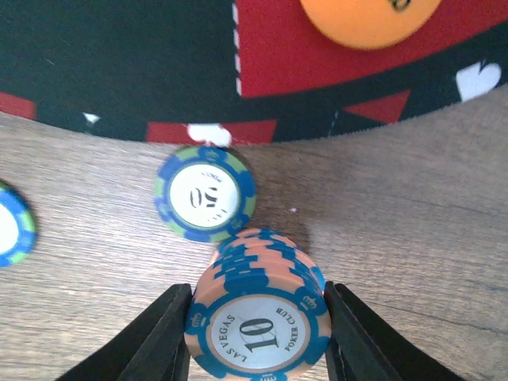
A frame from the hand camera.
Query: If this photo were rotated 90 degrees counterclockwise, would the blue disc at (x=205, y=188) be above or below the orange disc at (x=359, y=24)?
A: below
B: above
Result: A
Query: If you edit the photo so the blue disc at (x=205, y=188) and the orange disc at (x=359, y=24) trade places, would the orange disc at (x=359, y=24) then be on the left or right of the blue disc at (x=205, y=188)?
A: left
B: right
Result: A
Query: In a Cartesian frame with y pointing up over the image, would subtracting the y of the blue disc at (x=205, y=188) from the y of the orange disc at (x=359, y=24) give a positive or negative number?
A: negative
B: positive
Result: B
